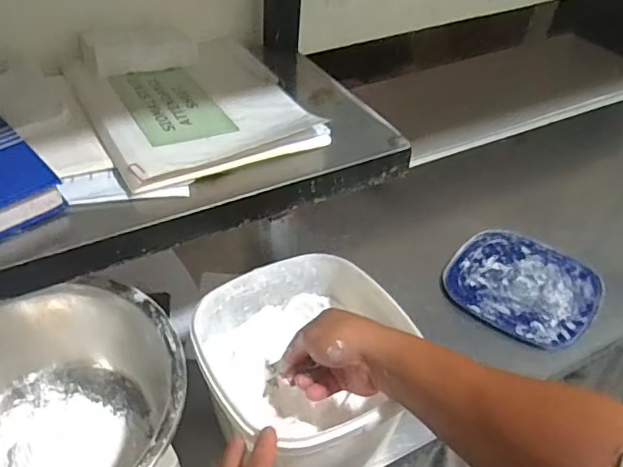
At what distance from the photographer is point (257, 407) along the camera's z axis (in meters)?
0.566

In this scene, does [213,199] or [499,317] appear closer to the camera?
[213,199]

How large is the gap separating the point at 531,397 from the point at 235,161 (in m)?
0.349

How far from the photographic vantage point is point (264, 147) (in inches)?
22.72

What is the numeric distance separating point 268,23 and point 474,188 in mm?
651

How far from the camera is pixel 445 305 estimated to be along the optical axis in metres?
0.843

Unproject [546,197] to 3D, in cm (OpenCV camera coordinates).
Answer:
(72.4, -10.7, 173.5)

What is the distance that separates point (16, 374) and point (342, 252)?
552 millimetres

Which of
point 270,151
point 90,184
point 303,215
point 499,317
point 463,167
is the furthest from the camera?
point 463,167

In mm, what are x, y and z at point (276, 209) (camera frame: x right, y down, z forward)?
(-39, -23, 562)

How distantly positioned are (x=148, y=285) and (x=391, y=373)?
0.490m

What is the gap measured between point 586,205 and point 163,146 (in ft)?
4.917

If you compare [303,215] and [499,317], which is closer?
[499,317]

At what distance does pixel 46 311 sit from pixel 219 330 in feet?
0.705

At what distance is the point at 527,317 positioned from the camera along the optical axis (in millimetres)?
808

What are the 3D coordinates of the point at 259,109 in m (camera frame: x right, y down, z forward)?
(-0.062, -0.139, 0.620)

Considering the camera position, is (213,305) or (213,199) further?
(213,305)

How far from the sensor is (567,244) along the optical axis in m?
1.752

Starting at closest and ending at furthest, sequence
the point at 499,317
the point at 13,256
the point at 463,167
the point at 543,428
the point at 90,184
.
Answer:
the point at 543,428, the point at 13,256, the point at 90,184, the point at 499,317, the point at 463,167

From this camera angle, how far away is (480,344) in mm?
772

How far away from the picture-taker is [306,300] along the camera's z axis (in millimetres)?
690

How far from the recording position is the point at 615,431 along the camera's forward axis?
13.60 inches

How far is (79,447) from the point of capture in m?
0.547
